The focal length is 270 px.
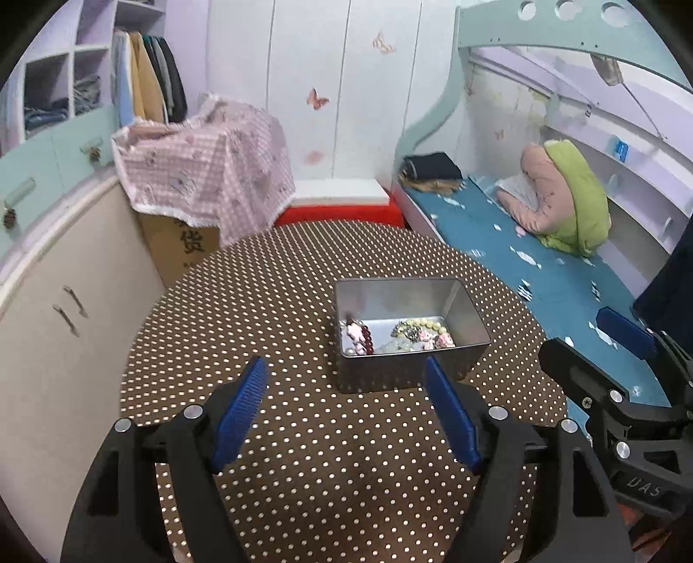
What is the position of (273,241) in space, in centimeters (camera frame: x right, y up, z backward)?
(-12.8, 8.3, -44.0)

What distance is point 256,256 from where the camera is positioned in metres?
0.408

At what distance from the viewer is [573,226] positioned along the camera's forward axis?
983 mm

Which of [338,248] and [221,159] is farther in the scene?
[221,159]

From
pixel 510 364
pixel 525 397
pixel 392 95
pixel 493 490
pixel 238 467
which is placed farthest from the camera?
pixel 392 95

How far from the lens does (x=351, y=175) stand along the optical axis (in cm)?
156.7

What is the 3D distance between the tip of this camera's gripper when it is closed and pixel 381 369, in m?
0.105

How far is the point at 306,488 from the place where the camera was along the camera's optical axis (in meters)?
0.181

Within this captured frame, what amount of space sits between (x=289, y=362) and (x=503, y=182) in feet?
5.305

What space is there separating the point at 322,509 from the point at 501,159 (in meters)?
2.086

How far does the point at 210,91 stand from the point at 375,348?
1577mm

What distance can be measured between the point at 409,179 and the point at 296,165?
0.672 meters

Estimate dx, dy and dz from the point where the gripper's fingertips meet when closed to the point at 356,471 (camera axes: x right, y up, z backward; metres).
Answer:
(0.008, -0.123, -0.065)

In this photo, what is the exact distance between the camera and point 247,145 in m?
0.814

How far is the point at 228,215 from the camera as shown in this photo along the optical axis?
0.776 metres

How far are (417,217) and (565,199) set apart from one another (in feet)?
2.703

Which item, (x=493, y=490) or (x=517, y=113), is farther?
(x=517, y=113)

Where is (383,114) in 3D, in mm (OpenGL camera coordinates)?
(210, 1033, -1313)

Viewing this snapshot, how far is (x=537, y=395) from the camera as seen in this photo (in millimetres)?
246

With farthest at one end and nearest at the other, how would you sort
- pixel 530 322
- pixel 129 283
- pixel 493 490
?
pixel 129 283 → pixel 530 322 → pixel 493 490

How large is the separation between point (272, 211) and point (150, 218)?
0.575 m

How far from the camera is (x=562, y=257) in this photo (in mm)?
1056

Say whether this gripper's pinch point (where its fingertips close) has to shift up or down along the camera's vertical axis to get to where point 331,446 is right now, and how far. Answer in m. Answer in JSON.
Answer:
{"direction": "down", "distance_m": 0.106}

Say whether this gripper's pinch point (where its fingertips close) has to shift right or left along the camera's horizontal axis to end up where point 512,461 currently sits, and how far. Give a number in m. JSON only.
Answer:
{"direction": "right", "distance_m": 0.044}

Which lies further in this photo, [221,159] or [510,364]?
[221,159]

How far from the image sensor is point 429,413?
0.239m

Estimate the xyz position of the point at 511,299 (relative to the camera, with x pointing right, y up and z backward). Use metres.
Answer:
(0.260, -0.014, -0.370)
